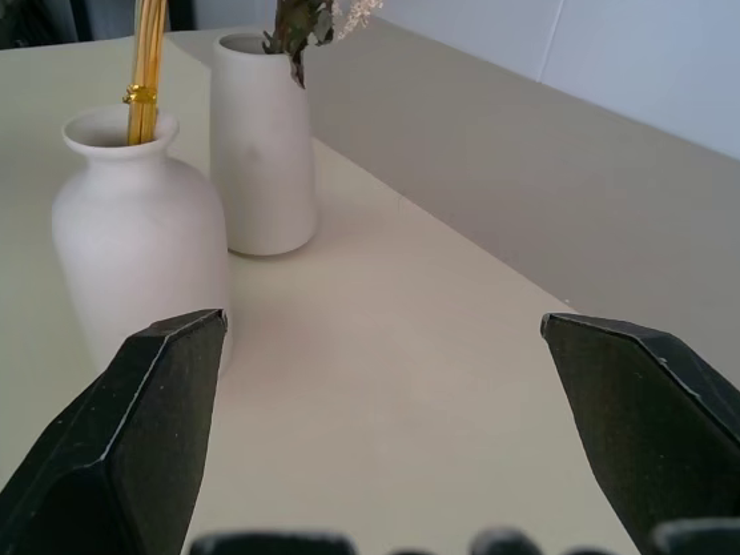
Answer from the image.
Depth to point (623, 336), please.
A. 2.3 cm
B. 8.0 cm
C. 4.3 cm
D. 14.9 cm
B
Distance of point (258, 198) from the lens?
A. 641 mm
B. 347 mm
B
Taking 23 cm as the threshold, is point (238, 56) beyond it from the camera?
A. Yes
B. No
A
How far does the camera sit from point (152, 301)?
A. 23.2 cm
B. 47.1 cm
A
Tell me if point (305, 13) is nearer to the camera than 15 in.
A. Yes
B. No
A
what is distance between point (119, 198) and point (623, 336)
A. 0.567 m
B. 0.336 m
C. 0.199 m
C
